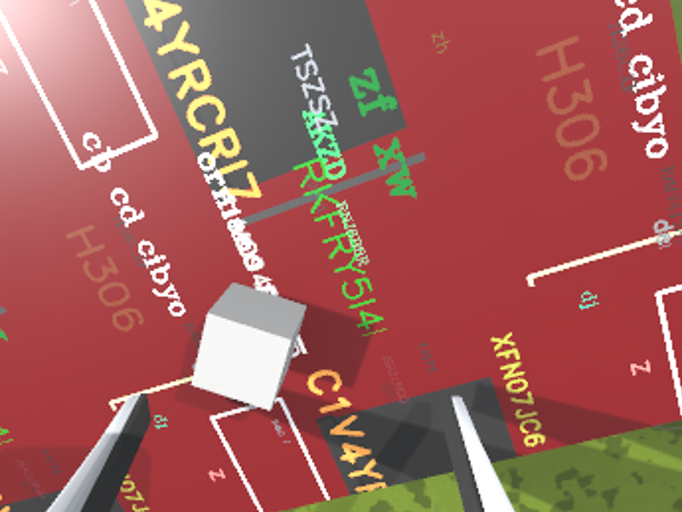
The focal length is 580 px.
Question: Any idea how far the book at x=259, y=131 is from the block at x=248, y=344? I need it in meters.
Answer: Approx. 0.050 m.

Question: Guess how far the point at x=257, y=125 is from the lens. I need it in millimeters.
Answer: Approx. 139 mm.

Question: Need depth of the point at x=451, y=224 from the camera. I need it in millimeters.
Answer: Approx. 140 mm.

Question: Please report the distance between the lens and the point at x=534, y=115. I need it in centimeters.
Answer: Approx. 13.0 cm.

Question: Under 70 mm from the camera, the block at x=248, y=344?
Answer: No.

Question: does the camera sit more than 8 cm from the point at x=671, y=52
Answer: Yes.

